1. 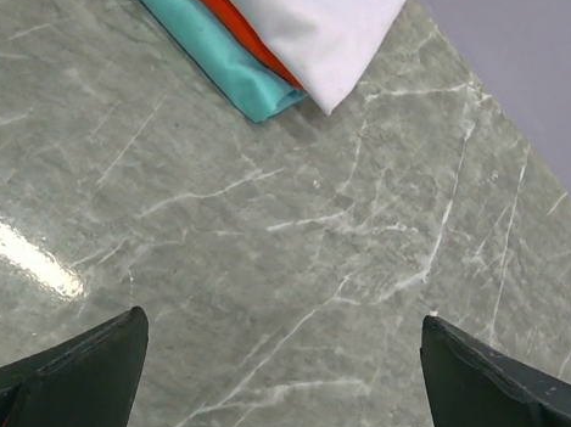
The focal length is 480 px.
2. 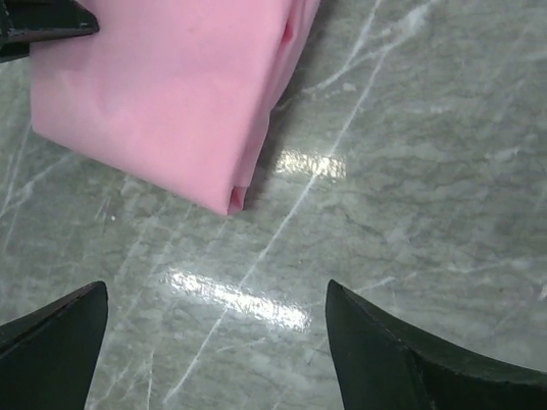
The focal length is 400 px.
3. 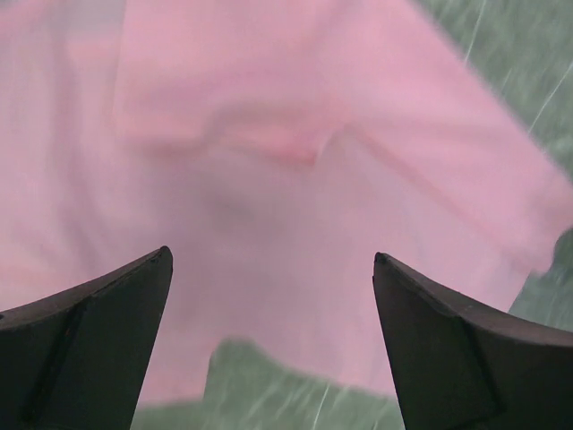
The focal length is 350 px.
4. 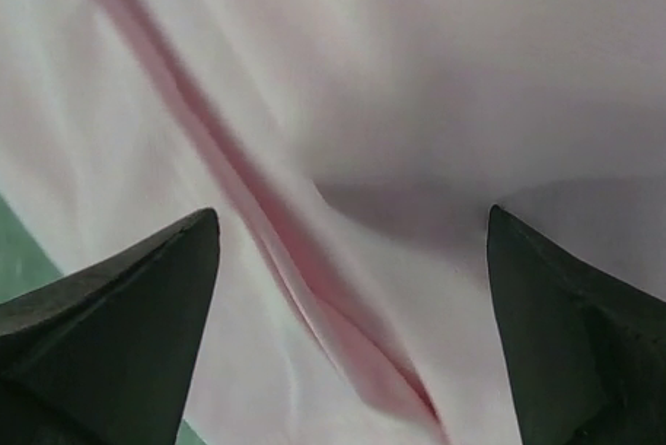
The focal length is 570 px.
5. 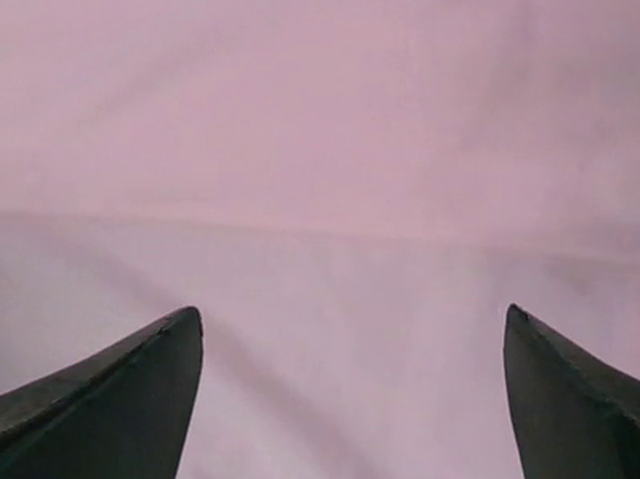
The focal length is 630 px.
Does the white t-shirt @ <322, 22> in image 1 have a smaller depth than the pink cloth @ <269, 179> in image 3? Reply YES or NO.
NO
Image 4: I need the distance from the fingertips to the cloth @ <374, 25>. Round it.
roughly 2 in
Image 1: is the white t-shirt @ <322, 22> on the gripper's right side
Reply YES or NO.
YES
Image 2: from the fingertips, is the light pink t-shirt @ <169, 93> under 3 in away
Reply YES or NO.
NO
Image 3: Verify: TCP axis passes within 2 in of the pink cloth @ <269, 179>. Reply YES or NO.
NO
